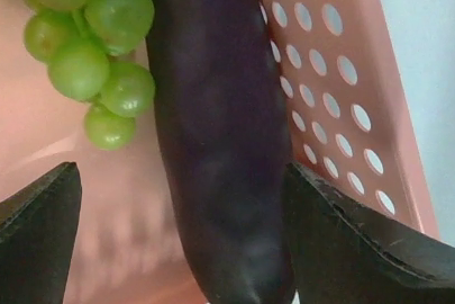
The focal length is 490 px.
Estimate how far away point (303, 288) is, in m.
0.122
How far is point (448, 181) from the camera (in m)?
0.238
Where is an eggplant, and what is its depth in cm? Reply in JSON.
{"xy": [219, 98], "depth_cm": 15.3}
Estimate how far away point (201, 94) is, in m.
0.153
